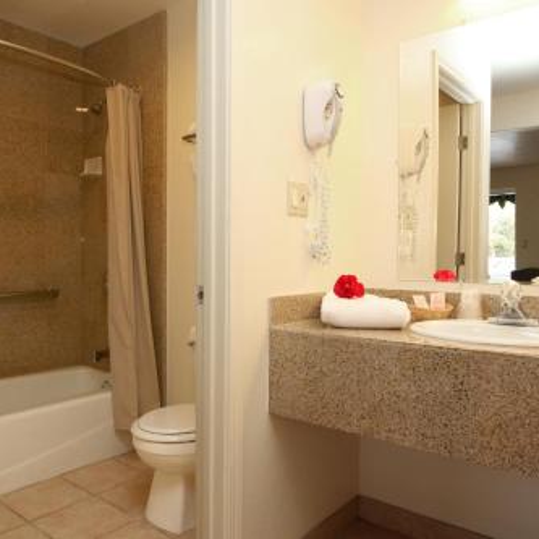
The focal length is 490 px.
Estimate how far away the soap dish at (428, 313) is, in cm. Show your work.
Edges: (410, 313), (452, 312)
Real size: about 15.4 cm
Apparent size = sqrt((452 - 410)^2 + (313 - 312)^2) = 42 px
Distance from the camera = focal length * real size / apparent size = 490 * 15.4 / 42 = 179.7 cm
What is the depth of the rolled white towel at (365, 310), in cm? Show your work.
Edges: (319, 310), (410, 313)
Real size: about 29.0 cm
Apparent size = sqrt((410 - 319)^2 + (313 - 310)^2) = 91 px
Distance from the camera = focal length * real size / apparent size = 490 * 29.0 / 91 = 156.2 cm
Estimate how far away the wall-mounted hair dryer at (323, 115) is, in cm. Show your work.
Edges: (322, 81), (322, 148)
Real size: about 22.5 cm
Apparent size = 148 - 81 = 67 px
Distance from the camera = focal length * real size / apparent size = 490 * 22.5 / 67 = 164.6 cm
